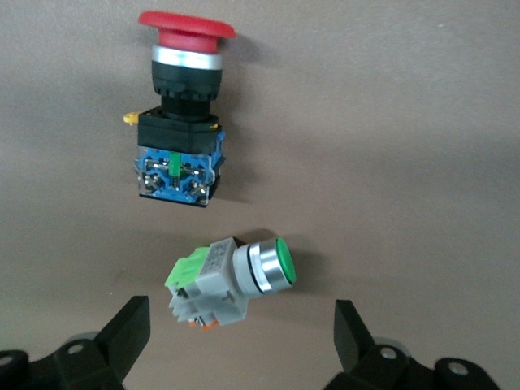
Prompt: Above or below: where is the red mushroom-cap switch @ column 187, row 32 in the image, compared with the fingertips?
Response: In the image, the red mushroom-cap switch @ column 187, row 32 is above the fingertips.

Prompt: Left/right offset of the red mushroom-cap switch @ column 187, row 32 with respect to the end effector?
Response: Around 1.8 centimetres left.

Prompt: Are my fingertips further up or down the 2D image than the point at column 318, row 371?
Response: The fingertips are further up in the 2D image.

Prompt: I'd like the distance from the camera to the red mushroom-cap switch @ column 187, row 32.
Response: 11.7 centimetres from the camera.

